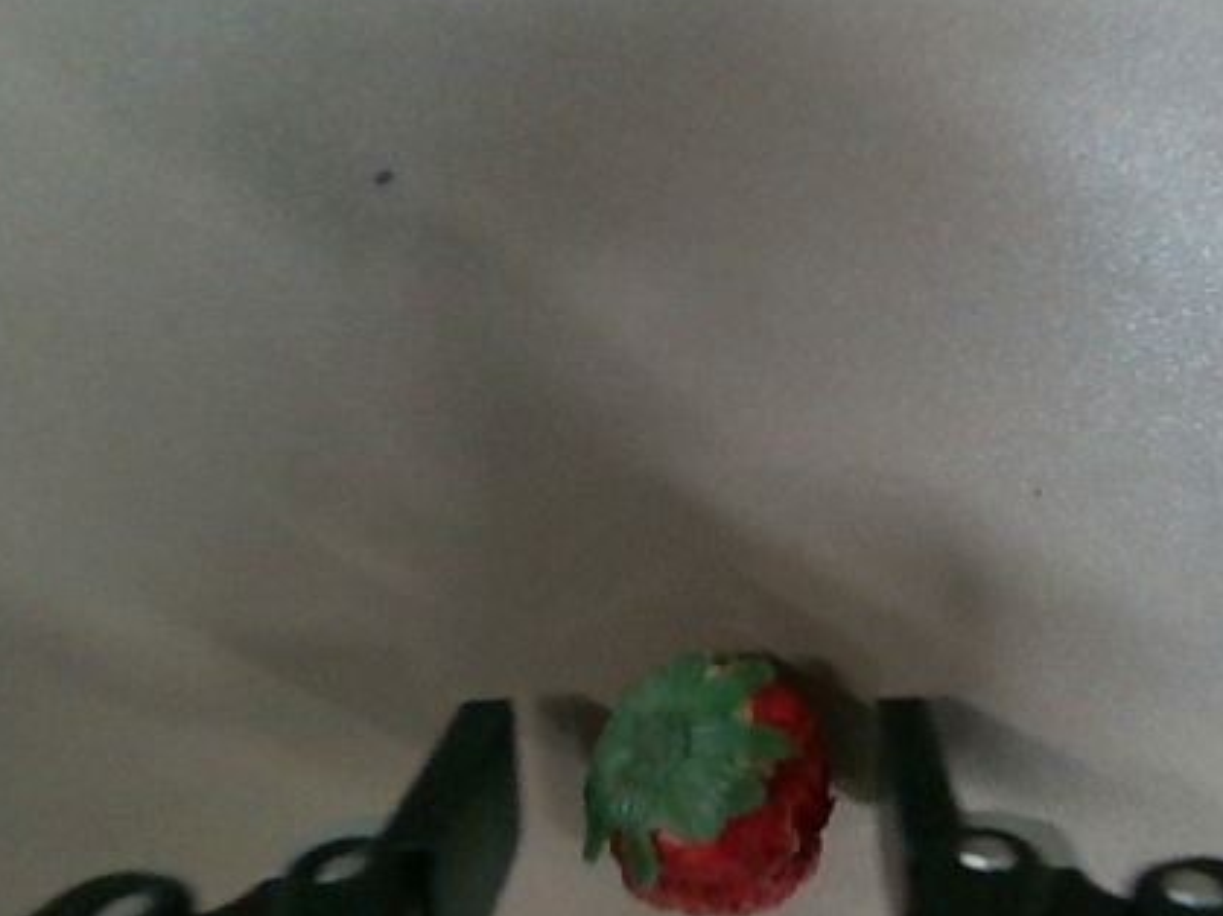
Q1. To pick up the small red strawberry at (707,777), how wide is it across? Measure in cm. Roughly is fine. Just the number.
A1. 3

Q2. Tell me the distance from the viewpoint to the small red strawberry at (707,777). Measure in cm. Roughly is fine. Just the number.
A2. 14

